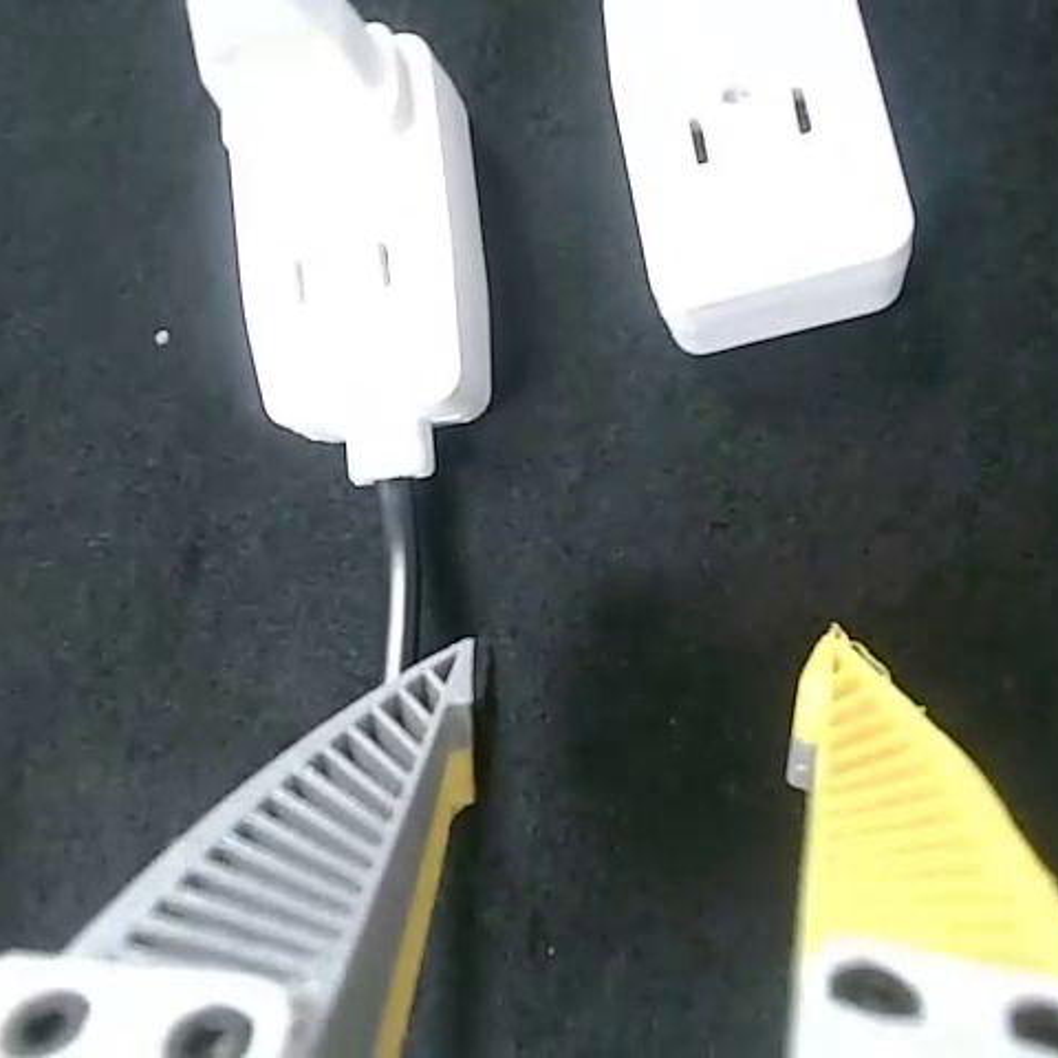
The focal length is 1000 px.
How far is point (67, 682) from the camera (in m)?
0.153
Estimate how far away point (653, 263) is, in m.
0.119
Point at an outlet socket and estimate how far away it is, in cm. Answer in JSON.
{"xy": [759, 168], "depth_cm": 11.6}
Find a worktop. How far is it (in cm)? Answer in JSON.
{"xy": [29, 554], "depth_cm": 15.7}
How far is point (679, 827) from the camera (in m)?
0.132
